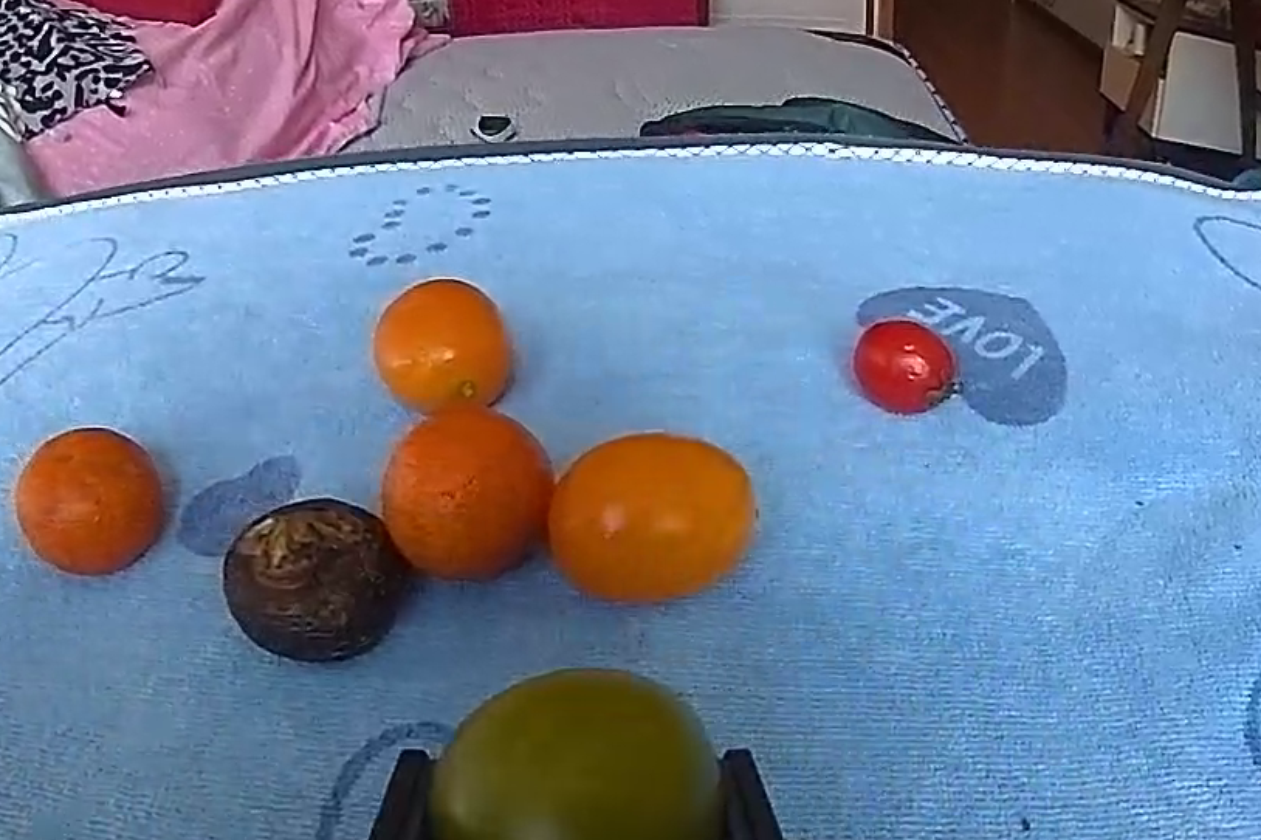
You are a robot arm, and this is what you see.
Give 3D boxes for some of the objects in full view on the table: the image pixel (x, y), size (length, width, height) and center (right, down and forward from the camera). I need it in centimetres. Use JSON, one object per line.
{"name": "orange fruit", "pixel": [637, 516], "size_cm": [4.0, 2.3, 3.1], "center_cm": [0.4, 2.4, 19.9]}
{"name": "orange fruit", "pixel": [468, 492], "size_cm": [3.3, 2.5, 3.4], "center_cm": [-3.4, 2.0, 20.3]}
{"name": "dark brown round fruit", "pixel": [322, 578], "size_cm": [3.9, 2.8, 2.2], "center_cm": [-6.6, 3.6, 19.4]}

